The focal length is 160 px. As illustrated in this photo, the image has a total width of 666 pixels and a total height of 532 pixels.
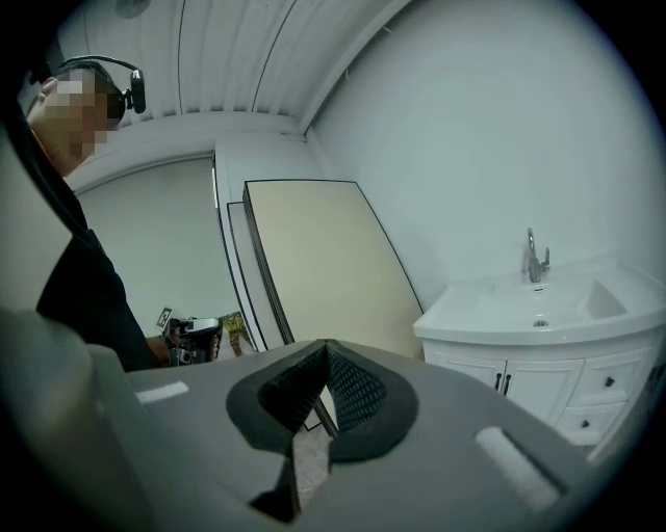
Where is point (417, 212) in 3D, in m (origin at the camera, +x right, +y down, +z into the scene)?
(0.587, -0.340, 0.940)

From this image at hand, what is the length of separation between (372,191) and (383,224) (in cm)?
29.0

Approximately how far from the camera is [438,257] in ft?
2.93

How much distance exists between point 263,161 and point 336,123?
813mm

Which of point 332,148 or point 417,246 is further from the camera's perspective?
point 332,148

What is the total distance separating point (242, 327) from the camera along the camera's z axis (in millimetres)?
1286

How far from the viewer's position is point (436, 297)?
3.136 ft

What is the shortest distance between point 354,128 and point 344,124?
0.15 metres

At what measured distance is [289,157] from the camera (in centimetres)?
143.0

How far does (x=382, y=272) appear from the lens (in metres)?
1.01

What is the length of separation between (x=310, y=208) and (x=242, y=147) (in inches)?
42.47

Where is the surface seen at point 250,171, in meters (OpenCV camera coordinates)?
(-0.709, -0.821, 1.205)

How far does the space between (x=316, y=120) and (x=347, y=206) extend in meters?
1.32

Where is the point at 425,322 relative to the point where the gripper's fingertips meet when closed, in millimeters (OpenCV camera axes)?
(413, 199, 479)

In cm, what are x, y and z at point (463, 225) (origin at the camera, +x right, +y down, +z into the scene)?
(76.3, -21.4, 72.4)

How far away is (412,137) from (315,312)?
4.018 feet

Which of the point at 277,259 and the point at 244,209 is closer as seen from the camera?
the point at 277,259

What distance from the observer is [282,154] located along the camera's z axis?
4.576 ft

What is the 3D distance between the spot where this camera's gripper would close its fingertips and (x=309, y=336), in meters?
0.65

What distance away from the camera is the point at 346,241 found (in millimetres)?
979

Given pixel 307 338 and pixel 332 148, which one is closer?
pixel 307 338

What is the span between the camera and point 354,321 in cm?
80.5

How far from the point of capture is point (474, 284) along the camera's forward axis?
732mm

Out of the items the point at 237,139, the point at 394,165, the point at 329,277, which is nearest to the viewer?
the point at 329,277

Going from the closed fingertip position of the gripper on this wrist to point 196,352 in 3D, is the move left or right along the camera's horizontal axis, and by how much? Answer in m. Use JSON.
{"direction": "left", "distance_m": 0.285}

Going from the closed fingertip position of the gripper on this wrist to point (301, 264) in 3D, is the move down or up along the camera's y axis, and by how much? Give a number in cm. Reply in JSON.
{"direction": "up", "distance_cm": 4.8}

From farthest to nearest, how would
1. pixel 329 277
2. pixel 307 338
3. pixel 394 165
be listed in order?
pixel 394 165 > pixel 329 277 > pixel 307 338
